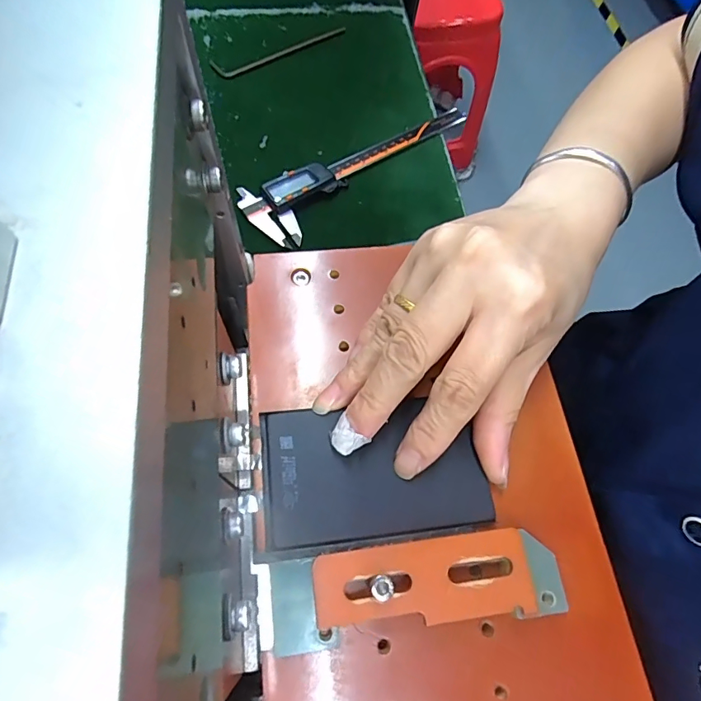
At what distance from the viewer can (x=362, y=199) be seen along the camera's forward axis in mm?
397

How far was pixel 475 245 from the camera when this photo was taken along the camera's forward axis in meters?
0.162

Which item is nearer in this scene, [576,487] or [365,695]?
[365,695]

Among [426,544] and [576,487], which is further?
[576,487]

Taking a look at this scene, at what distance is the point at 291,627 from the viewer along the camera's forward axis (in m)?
0.161

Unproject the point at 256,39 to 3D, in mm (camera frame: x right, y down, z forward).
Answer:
(-96, -319, 472)

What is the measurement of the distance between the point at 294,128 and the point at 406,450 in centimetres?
35.6

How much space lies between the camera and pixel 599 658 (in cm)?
17.2

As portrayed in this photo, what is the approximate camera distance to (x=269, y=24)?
0.484m

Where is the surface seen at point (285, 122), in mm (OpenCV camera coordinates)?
(-60, -213, 429)

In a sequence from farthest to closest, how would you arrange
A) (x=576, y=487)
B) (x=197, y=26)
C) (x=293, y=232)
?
(x=197, y=26), (x=293, y=232), (x=576, y=487)

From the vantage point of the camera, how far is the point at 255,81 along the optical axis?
0.448 m

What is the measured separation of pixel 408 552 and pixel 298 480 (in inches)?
1.96

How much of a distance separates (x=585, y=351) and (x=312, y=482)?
0.279 metres

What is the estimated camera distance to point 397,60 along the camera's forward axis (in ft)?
1.553

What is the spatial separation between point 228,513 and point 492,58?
1.258 metres

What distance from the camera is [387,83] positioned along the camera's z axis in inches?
18.00

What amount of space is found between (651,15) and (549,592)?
2591 mm

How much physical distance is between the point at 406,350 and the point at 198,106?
10.3 centimetres

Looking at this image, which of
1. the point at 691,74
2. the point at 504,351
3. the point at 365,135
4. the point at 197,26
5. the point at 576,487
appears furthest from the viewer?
the point at 197,26

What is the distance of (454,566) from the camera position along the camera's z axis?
170mm

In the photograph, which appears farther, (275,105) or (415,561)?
(275,105)

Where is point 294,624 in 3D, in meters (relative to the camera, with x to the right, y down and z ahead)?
(-0.020, 0.096, 0.162)
